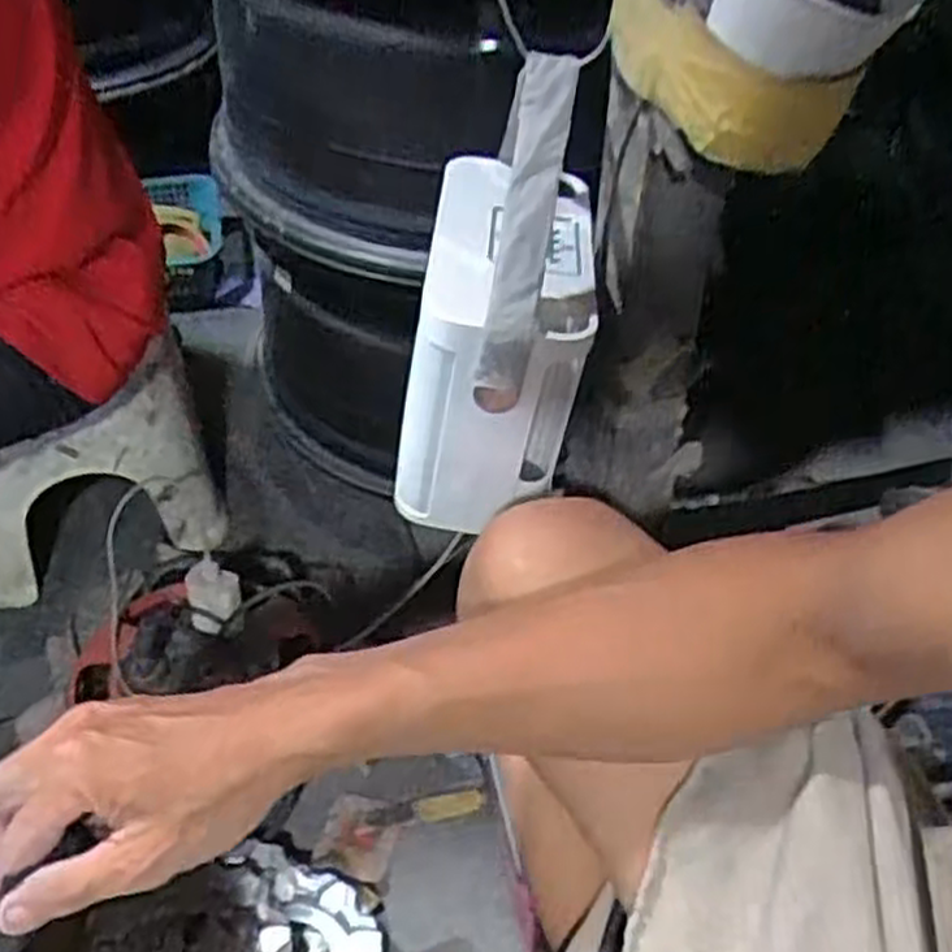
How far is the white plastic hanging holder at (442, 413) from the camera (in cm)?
65.0
